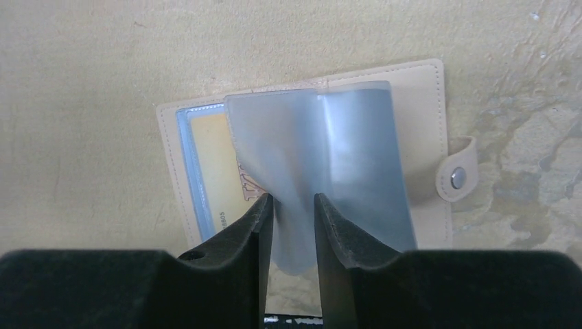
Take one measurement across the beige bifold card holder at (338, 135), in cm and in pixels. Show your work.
Physical size ≈ 17.7 cm
Edges: (177, 198), (475, 147)
Apparent size = √((475 - 177)² + (198 - 147)²) = 302 px
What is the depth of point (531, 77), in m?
0.153
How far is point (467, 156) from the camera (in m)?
0.164
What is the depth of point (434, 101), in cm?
16.0
